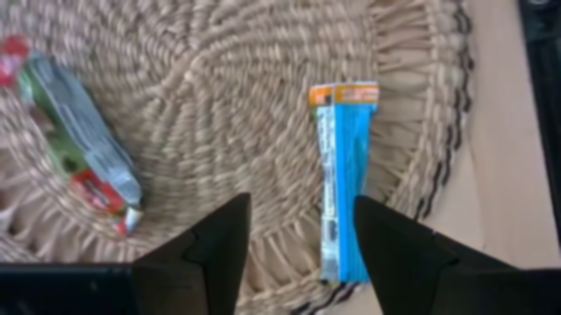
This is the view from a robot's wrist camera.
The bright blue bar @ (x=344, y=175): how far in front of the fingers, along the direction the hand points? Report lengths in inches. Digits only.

2.4

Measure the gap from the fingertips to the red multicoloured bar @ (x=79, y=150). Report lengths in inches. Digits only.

5.5

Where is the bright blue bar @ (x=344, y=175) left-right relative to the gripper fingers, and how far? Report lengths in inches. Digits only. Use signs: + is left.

-1.1

